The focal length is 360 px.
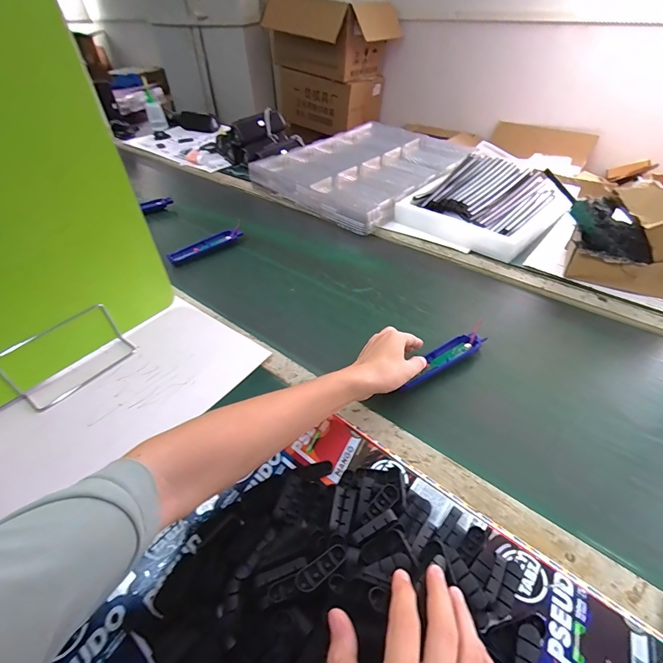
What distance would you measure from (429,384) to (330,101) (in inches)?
89.76

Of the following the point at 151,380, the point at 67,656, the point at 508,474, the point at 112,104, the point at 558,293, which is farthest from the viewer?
the point at 112,104

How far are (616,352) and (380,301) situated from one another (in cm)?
37.6

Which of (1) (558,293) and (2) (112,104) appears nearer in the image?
(1) (558,293)

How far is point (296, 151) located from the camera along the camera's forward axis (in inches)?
43.83

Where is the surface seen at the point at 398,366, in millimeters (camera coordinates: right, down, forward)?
(82, 43, 437)

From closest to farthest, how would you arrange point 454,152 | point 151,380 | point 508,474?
point 508,474, point 151,380, point 454,152

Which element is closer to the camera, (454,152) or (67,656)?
(67,656)

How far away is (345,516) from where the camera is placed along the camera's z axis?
0.339 metres

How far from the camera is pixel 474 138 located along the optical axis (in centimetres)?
211.6

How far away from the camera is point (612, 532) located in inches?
15.99

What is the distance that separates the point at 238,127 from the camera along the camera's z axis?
110.5cm

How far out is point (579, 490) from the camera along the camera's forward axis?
1.469 ft

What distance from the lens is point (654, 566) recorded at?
369 millimetres

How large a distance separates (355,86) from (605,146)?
145.6 cm

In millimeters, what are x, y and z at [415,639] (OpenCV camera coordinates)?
(57, 207, 241)

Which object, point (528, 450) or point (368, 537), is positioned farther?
point (528, 450)

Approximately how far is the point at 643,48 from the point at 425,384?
2269mm

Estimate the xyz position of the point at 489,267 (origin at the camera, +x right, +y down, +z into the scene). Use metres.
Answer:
(0.317, -0.128, 0.721)

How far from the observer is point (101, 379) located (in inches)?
20.90

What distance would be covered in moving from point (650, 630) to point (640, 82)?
2.444m

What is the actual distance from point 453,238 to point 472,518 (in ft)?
1.826

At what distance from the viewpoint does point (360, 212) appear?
86.6 cm
